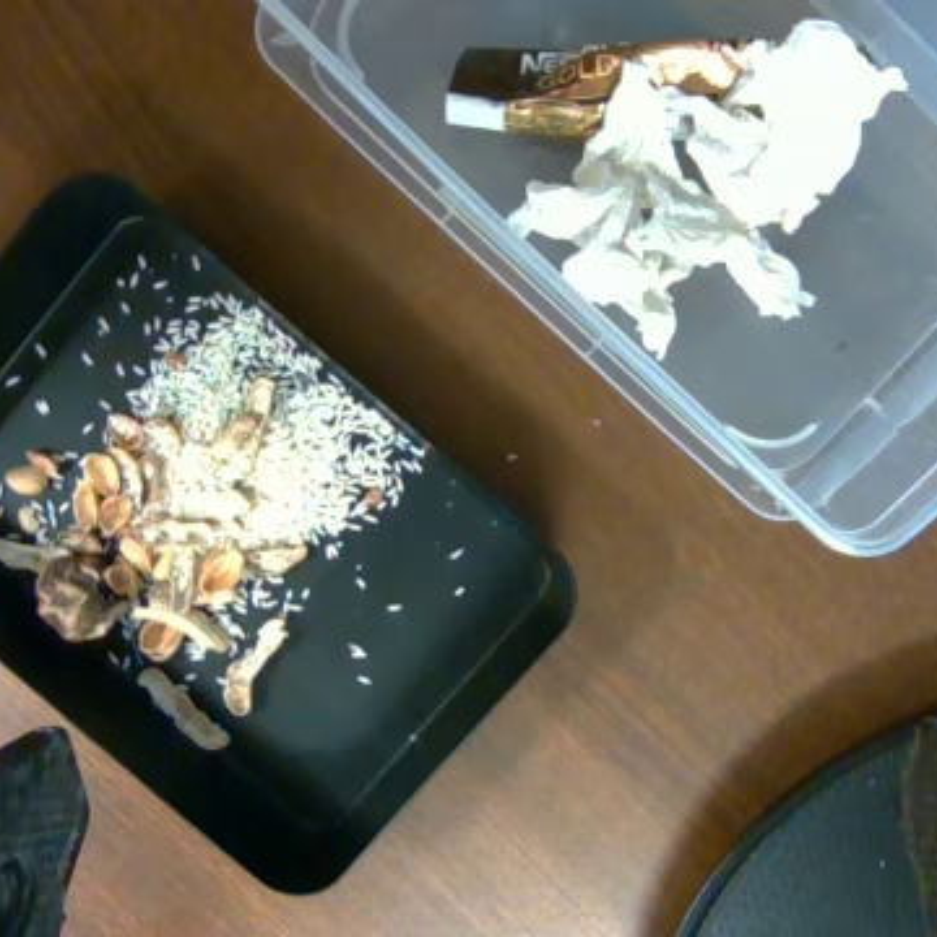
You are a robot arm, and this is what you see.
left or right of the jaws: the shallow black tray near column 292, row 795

The shallow black tray near column 292, row 795? left.

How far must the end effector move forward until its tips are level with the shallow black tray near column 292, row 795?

209 millimetres from the fingertips.

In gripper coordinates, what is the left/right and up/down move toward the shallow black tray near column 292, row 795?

You'd move 95 millimetres left and 229 millimetres down.

